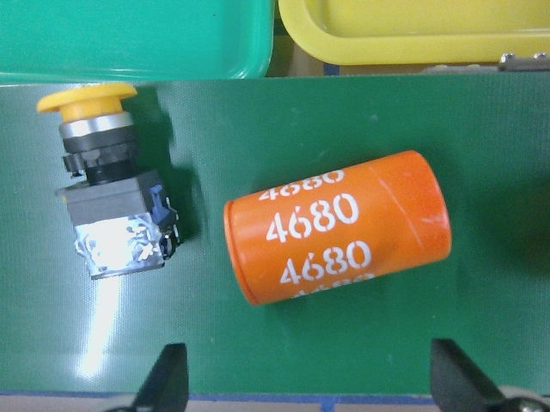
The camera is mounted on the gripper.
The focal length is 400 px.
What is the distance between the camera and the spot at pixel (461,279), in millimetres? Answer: 184 millimetres
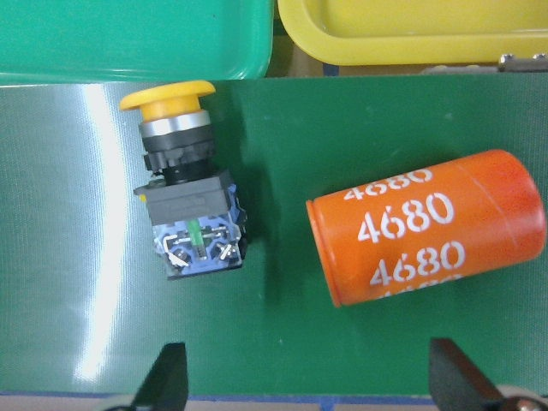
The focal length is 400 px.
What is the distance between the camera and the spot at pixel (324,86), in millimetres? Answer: 179 millimetres
